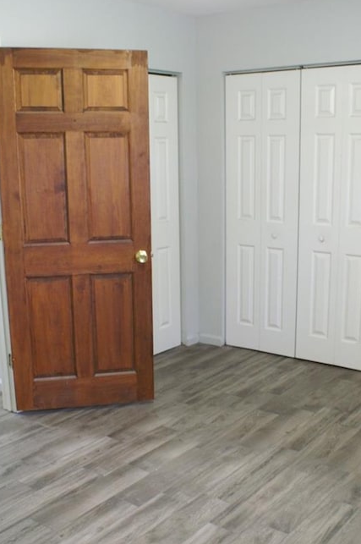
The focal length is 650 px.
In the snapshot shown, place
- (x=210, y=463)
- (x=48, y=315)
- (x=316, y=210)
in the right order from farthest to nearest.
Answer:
(x=316, y=210)
(x=48, y=315)
(x=210, y=463)

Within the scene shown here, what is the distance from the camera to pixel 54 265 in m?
3.62

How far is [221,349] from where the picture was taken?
4.88 m

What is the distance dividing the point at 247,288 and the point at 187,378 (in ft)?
3.01

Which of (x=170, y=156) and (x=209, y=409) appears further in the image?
(x=170, y=156)

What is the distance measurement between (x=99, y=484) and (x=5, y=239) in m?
1.42

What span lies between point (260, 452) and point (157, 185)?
2144 mm

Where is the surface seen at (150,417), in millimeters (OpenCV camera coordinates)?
(-168, 824, 3633)

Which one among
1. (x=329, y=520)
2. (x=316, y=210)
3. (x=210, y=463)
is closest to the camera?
(x=329, y=520)

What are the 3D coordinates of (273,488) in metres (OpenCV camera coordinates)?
(0.41, 0.97, 2.83)

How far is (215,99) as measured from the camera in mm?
4712

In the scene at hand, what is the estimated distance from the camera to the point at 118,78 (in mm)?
3572

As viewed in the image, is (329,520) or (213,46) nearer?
(329,520)

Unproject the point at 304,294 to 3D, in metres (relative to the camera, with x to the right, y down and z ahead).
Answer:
(0.87, 0.16, 4.49)

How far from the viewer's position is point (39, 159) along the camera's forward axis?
3.52m

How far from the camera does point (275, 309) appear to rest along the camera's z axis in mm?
4662

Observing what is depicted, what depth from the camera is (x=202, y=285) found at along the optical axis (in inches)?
197

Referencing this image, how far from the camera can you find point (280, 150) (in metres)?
4.44

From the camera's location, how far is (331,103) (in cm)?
417

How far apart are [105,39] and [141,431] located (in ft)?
7.80

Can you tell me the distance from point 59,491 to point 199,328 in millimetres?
2408

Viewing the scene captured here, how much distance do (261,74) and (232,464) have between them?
2691mm

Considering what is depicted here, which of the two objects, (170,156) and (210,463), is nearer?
(210,463)
